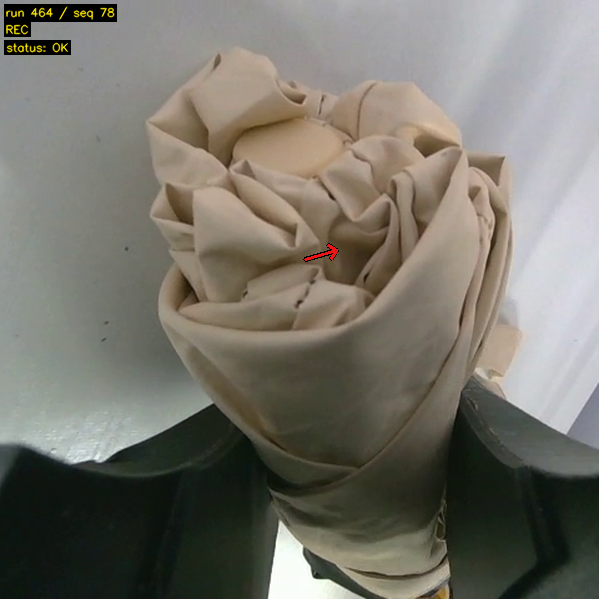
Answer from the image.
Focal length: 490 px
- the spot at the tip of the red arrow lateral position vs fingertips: 0.003 metres to the left.
